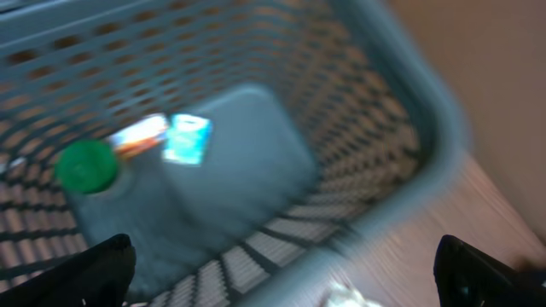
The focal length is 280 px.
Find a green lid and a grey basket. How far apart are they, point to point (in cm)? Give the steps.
Green lid: pixel (86, 167), depth ~ 33.6 cm
Grey basket: pixel (113, 60), depth ~ 29.1 cm
Offset in the image plane ~ 12.9 cm
Depth offset = 33.6 - 29.1 = 4.5 cm
Distance = sqrt(offset in the image plane**2 + depth offset**2) = sqrt(12.9**2 + 4.5**2) = 13.7 cm
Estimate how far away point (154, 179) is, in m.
0.42
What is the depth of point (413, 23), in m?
0.56
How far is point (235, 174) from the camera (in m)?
0.45
